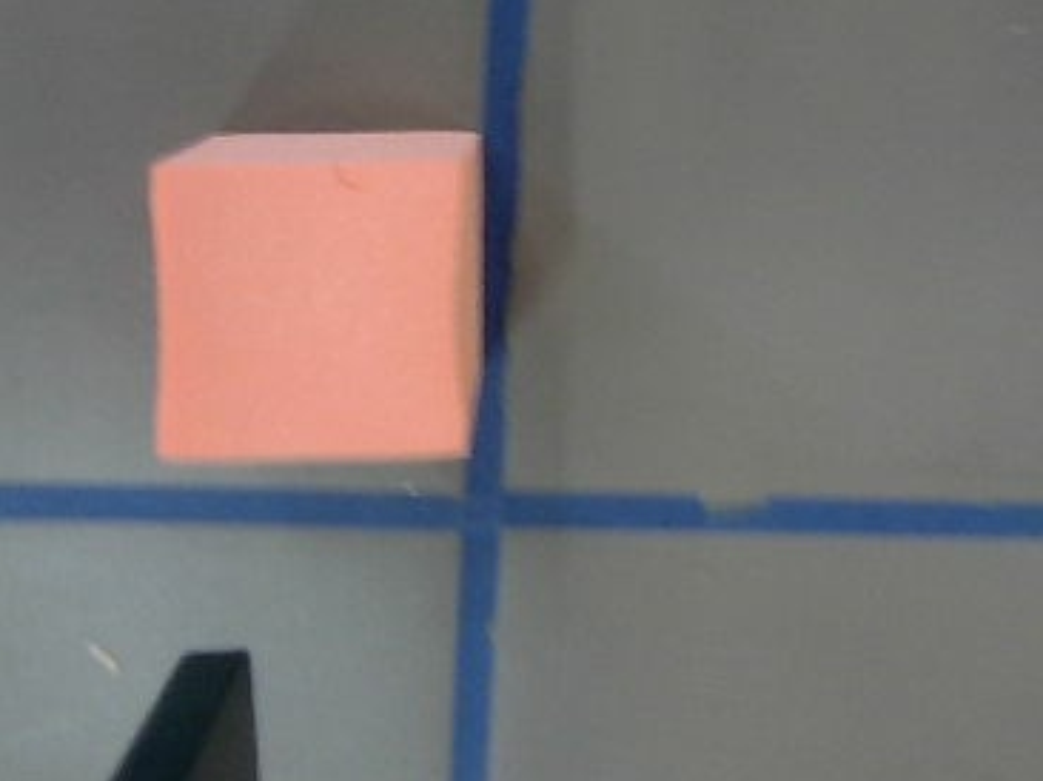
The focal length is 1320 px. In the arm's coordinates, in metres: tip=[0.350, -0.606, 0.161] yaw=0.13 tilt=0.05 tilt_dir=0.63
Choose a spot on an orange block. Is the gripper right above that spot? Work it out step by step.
Orange block: pixel (320, 252)
Spot straight below the gripper: (579, 384)
Error right in the picture ~ -0.052 m
Error up in the picture ~ 0.041 m
Picture right, in the arm's axes = (cos(yaw), sin(yaw)) = (cos(0.13), sin(0.13)) = (0.992, 0.130)
Picture up, in the arm's axes = (-sin(yaw), cos(yaw)) = (-0.130, 0.992)
Move = error right * picture right + error up * picture up = -0.052 * (0.992, 0.130) + 0.041 * (-0.130, 0.992) = (-0.057, 0.034) m
New position = tip + move = (0.350, -0.606) + (-0.057, 0.034) = (0.293, -0.572) m
Length of the move = sqrt((-0.057)**2 + 0.034**2) = 0.066 m
Lined up (within 0.02 m)? 0.066 >= 0.02, so no
